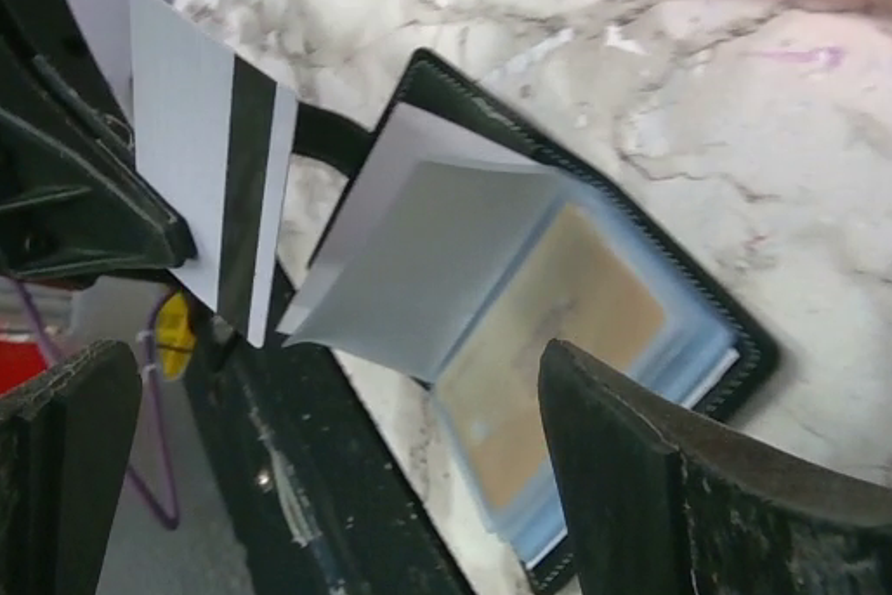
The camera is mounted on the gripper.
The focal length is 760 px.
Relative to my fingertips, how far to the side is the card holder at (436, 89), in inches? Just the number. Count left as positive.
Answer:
-1.2
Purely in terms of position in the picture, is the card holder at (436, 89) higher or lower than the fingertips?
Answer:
higher
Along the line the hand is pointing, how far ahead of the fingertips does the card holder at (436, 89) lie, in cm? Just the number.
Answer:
12.5
